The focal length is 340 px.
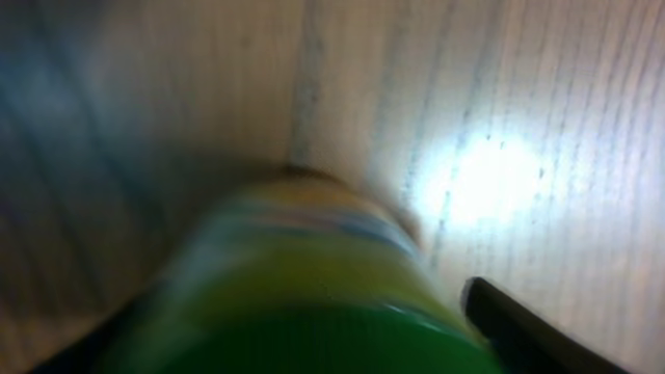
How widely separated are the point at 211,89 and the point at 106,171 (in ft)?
0.123

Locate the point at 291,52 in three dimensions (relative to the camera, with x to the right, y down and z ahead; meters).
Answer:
(-0.010, -0.036, 0.091)

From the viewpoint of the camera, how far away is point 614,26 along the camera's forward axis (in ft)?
0.326

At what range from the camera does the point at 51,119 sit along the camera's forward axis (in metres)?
0.088

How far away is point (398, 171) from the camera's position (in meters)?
0.104

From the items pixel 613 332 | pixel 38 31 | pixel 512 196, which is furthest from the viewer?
pixel 613 332

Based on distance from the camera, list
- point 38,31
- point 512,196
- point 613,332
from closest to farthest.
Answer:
point 38,31 → point 512,196 → point 613,332

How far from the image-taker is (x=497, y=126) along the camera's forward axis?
103 millimetres

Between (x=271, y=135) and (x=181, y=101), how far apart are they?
2.6 cm

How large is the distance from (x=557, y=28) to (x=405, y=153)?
2.23 inches

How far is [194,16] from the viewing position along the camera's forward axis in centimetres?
8.6

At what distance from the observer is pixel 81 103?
88mm

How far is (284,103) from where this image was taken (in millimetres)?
94

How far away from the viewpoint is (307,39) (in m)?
0.090

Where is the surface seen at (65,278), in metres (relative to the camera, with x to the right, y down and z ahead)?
(-0.080, 0.028, 0.101)

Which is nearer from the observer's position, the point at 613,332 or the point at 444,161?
the point at 444,161

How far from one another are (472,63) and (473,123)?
17 mm

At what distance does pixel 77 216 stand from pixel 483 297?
11.4 centimetres

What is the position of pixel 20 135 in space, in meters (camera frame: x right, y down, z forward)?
(-0.082, -0.013, 0.089)

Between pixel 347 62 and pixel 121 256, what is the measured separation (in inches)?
3.45

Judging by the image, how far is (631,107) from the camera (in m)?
0.107

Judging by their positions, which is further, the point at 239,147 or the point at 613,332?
the point at 613,332
